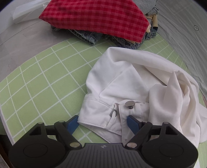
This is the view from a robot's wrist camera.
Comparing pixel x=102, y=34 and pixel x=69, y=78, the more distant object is pixel x=102, y=34.
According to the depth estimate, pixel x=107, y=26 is 18.2 cm from the camera.
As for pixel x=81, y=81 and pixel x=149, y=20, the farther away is pixel x=149, y=20.
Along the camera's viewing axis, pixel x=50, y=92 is 16.3 cm out.
